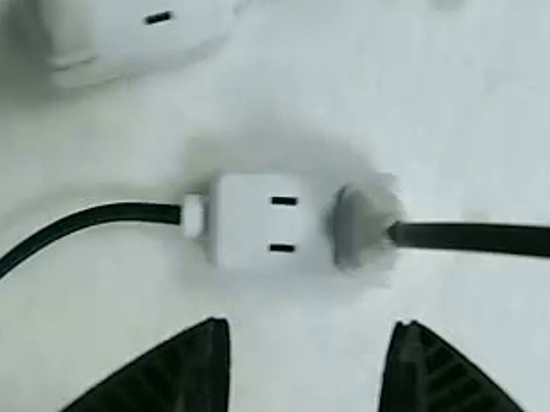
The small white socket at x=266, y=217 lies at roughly 19.9 centimetres from the camera.
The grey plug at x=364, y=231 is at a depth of 18.8 centimetres.
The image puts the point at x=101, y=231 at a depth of 21.6 centimetres.
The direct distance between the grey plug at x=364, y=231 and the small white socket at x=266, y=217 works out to 2.5 centimetres.
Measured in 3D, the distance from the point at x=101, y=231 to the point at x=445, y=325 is 9.8 centimetres.
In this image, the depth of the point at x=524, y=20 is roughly 21.8 centimetres.
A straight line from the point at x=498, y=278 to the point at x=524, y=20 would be 6.9 centimetres long.
